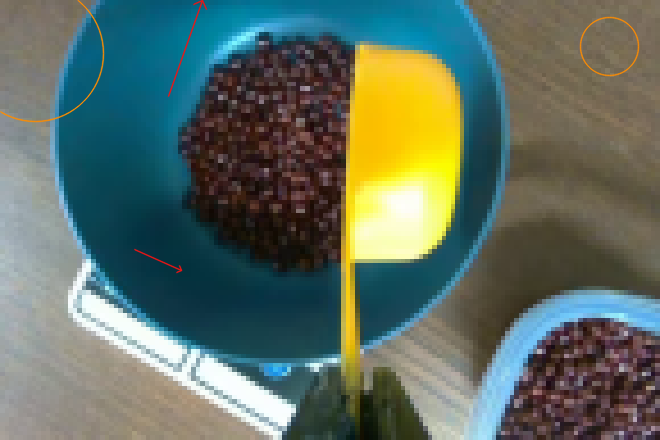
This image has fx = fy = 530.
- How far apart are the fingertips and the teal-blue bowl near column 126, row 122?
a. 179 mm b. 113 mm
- a.
